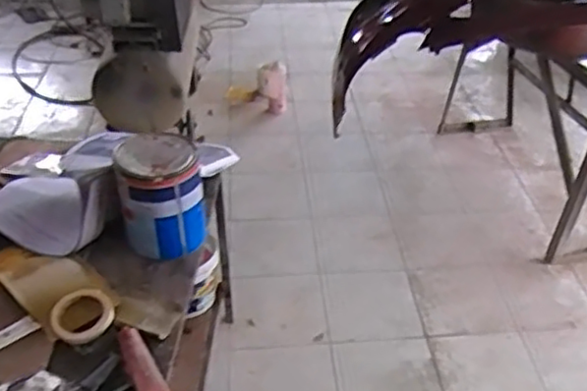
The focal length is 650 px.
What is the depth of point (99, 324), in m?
1.169
